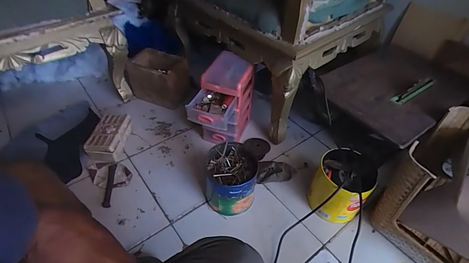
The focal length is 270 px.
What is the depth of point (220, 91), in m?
0.823
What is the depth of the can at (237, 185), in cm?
78.1
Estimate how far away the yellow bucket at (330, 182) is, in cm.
76.2
